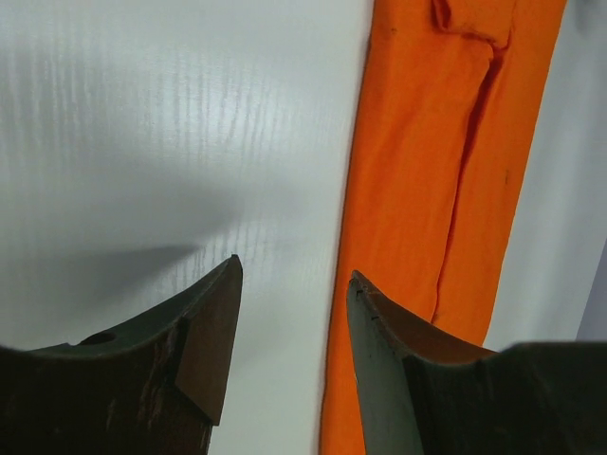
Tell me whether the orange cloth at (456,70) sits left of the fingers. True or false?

false

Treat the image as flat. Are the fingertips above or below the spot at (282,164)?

below

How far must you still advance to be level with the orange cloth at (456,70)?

14.2 cm

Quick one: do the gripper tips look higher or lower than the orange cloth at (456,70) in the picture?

lower

